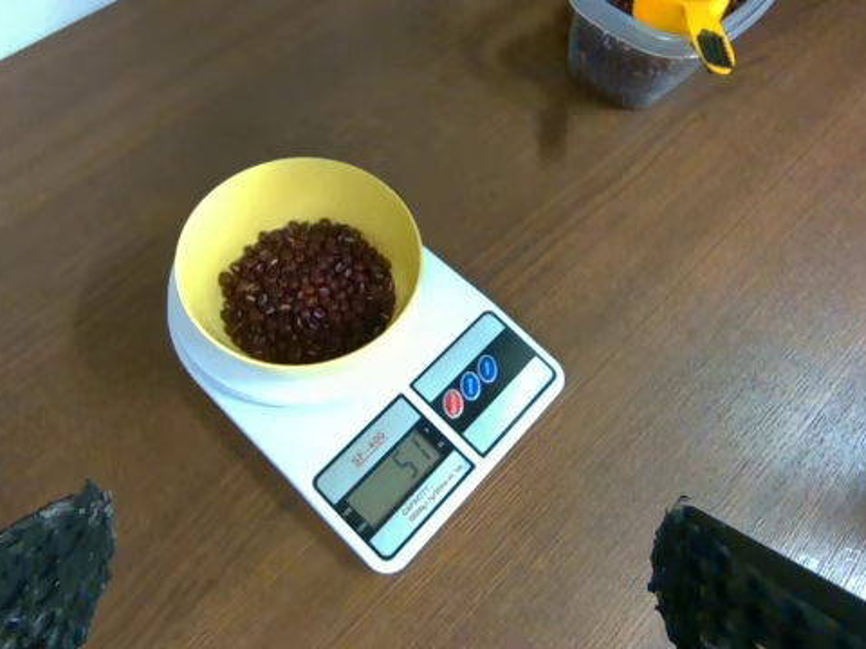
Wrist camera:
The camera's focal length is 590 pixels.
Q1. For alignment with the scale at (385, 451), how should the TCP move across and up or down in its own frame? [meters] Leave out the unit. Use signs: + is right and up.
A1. (-0.003, -0.123)

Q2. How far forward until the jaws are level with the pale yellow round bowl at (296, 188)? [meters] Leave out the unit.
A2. 0.250

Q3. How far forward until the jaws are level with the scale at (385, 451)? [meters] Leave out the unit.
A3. 0.177

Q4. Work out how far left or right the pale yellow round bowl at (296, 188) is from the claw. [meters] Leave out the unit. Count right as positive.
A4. -0.052

